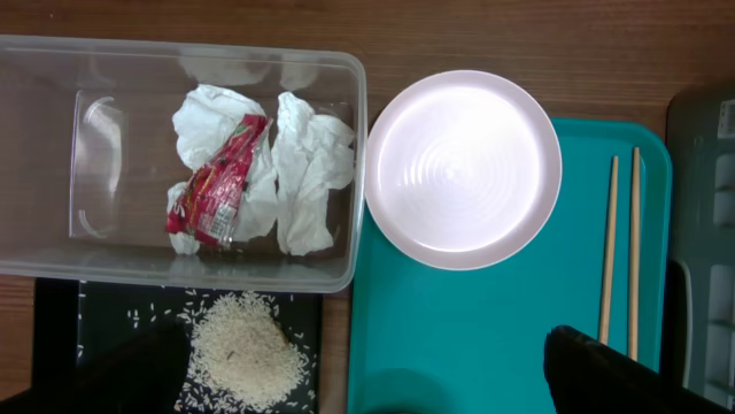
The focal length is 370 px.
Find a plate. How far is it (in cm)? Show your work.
Location: (463, 179)
Edges: (460, 269), (467, 70)
Size in pixels = sqrt((467 - 460)^2 + (269 - 70)^2) = 199 px
Actual size ≈ 18.9 cm
Distance = focal length * actual size / size in pixels = 370 * 18.9 / 199 = 35.1 cm
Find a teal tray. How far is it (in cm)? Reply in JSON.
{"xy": [453, 327], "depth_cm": 38.0}
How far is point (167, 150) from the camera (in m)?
0.386
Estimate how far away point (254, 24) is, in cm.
38.6
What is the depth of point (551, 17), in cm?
38.0
